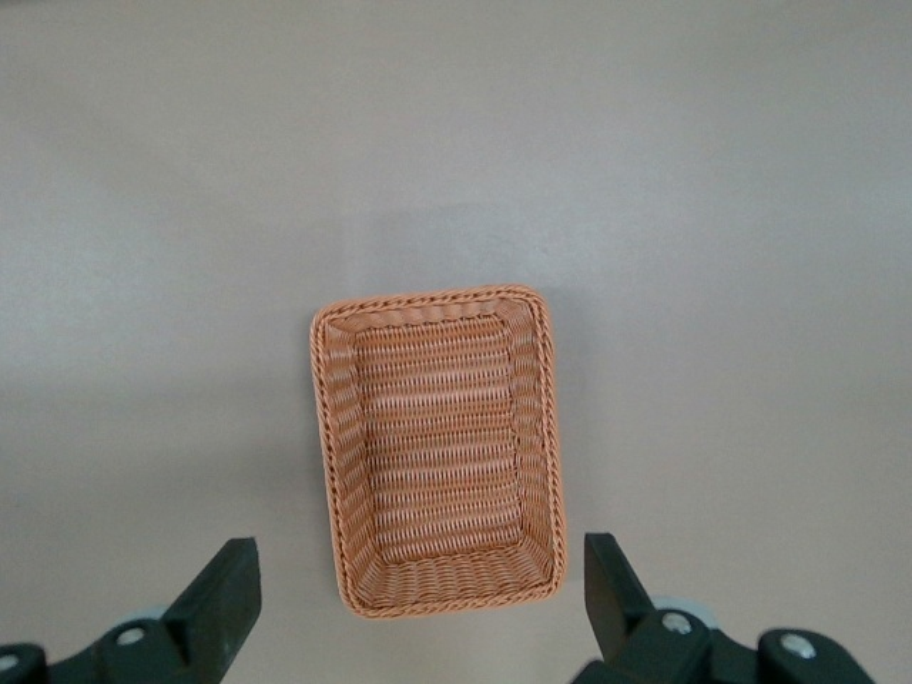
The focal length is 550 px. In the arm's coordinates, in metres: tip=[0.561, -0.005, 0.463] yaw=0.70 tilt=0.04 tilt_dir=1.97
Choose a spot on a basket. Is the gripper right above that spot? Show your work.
Basket: pixel (329, 486)
Where the gripper would land: (440, 367)
Error right in the picture ≈ -0.117 m
Error up in the picture ≈ -0.119 m
Picture right, in the arm's axes = (cos(yaw), sin(yaw)) = (cos(0.70), sin(0.70)) = (0.765, 0.644)
Picture up, in the arm's axes = (-sin(yaw), cos(yaw)) = (-0.644, 0.765)
Move = error right × picture right + error up × picture up = -0.117 × (0.765, 0.644) + (-0.119) × (-0.644, 0.765) = (-0.013, -0.166) m
New position = tip + move = (0.561, -0.005) + (-0.013, -0.166) = (0.548, -0.171) m
Distance to move = √((-0.013)² + (-0.166)²) = 0.167 m
Lined up (within 0.02 m)? 0.167 ≥ 0.02, so no
